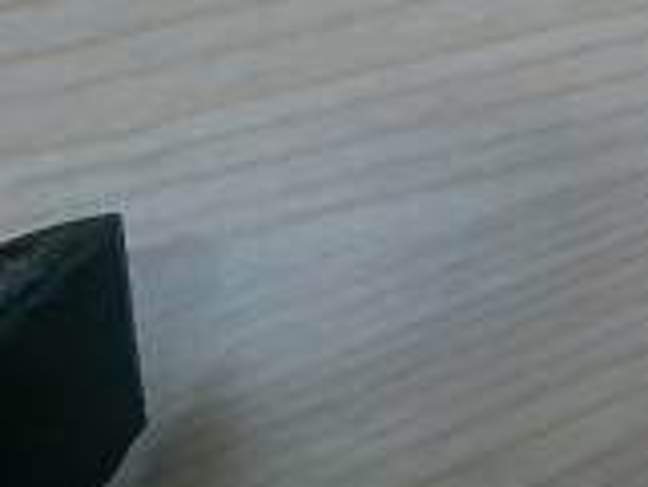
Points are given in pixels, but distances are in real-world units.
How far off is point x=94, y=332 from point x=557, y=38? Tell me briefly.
7.8 cm or so.
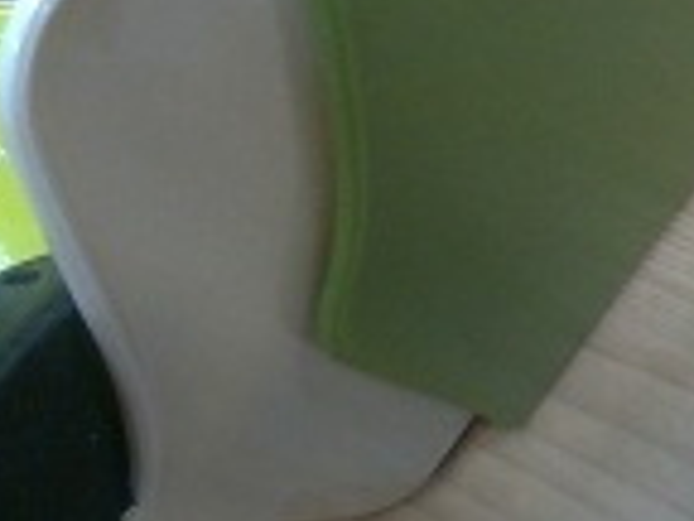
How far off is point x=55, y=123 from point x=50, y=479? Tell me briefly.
2.6 cm or so.
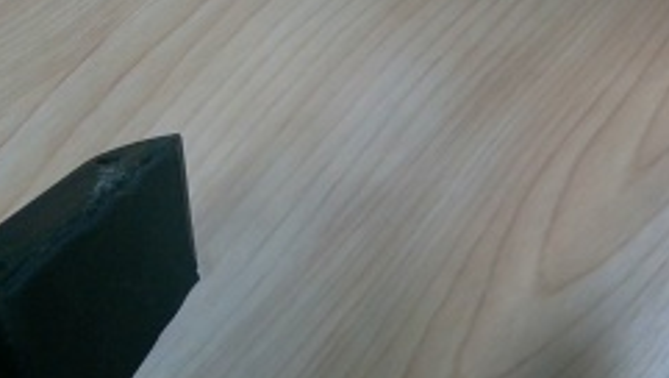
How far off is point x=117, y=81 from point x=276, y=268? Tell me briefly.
7.0 cm or so.
